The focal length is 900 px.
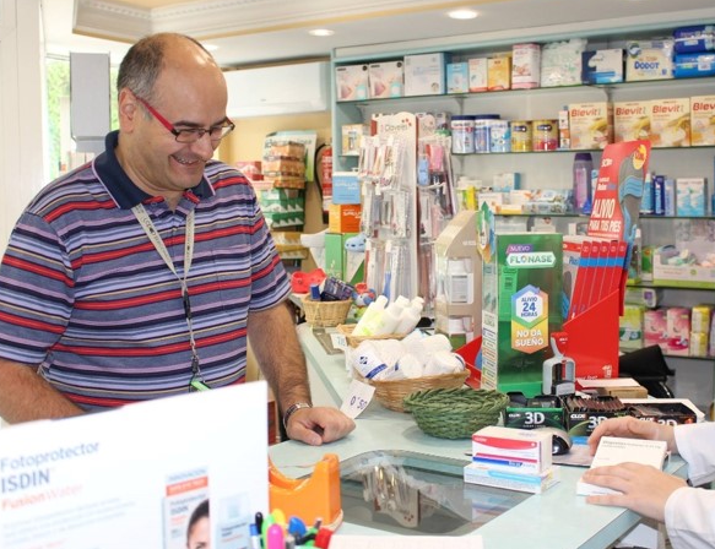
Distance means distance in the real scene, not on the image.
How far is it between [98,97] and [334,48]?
3884mm

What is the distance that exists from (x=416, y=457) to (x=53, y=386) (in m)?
0.84

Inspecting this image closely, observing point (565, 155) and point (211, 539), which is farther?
point (565, 155)

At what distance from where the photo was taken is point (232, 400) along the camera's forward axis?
99cm

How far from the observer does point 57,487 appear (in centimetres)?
86

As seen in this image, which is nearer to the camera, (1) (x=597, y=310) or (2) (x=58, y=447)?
(2) (x=58, y=447)

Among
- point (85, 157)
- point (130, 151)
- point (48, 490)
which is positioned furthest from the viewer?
point (85, 157)

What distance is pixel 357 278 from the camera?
4.71m

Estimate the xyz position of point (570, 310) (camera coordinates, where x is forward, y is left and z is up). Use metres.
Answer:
(2.71, -0.64, -0.11)

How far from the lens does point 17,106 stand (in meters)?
5.91

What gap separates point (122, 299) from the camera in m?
2.04

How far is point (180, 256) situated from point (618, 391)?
1244 millimetres

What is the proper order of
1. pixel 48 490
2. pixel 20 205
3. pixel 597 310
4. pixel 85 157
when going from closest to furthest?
1. pixel 48 490
2. pixel 597 310
3. pixel 85 157
4. pixel 20 205

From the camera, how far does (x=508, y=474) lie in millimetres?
1844

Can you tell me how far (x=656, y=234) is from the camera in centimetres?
593

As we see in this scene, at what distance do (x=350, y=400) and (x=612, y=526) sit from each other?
0.96 m

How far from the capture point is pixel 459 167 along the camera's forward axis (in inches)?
269

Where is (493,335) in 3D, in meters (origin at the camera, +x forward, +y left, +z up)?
(2.58, -0.39, -0.17)

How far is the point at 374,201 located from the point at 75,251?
7.48ft

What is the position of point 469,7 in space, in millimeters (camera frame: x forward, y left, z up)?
(5814, -723, 1728)

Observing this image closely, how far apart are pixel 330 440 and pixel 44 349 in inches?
27.0

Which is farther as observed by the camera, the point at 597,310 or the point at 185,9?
the point at 185,9

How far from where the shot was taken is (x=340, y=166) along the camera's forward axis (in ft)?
24.1
